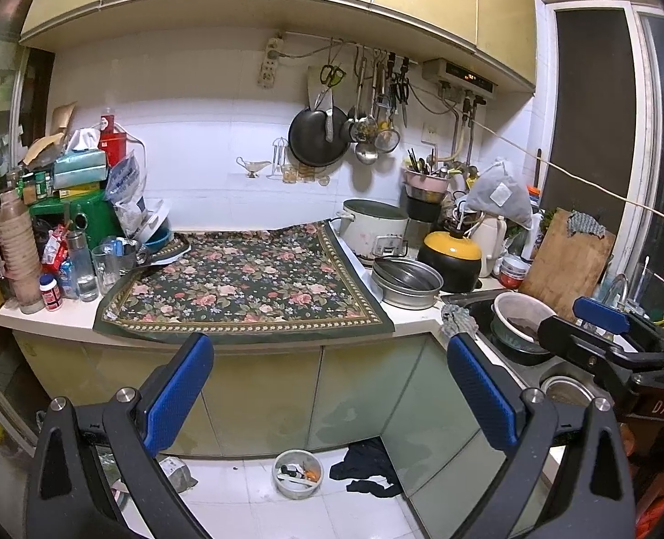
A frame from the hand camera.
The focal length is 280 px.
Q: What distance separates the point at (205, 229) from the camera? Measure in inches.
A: 38.2 inches from the camera.
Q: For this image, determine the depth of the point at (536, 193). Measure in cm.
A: That's 90.0 centimeters.
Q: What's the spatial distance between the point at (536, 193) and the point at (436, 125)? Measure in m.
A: Looks like 0.512 meters.
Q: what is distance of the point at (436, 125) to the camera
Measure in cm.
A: It's 101.5 centimeters away.
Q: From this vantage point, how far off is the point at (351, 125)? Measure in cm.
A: 86.5 centimeters or so.
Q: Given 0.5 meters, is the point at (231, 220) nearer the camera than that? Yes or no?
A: no
